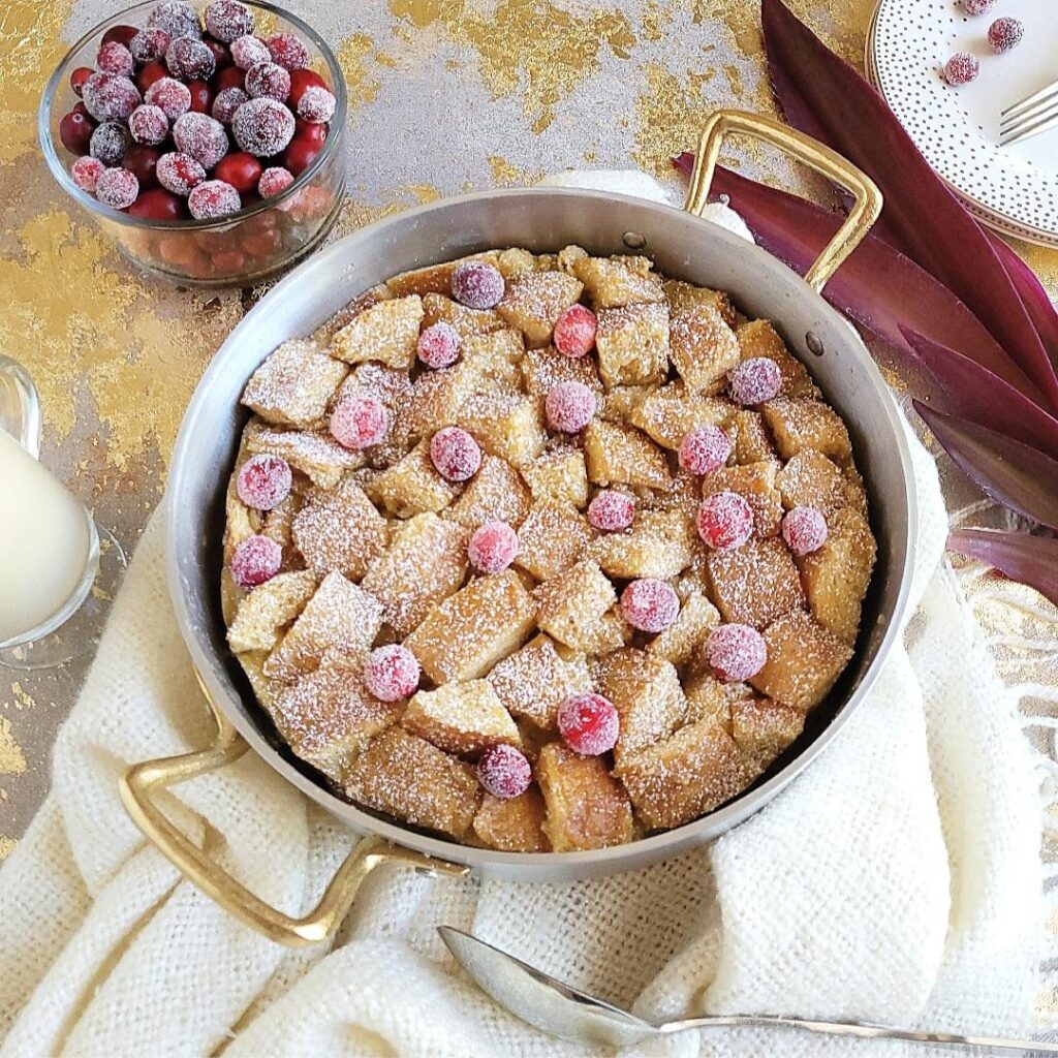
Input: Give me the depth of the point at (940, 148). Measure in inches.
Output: 29.4 in
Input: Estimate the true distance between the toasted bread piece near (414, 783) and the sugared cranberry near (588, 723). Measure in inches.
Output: 2.3 in
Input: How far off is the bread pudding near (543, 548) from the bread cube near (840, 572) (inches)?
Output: 4.0 in
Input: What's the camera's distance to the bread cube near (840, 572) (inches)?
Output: 24.0 in
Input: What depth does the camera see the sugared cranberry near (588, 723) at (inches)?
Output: 22.7 in
